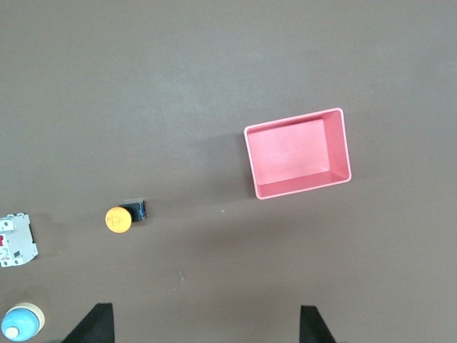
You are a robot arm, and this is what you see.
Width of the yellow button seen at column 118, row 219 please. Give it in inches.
1.5 inches
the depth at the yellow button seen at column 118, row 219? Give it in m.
0.462 meters
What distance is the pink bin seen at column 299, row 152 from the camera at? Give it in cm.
53.3 centimeters
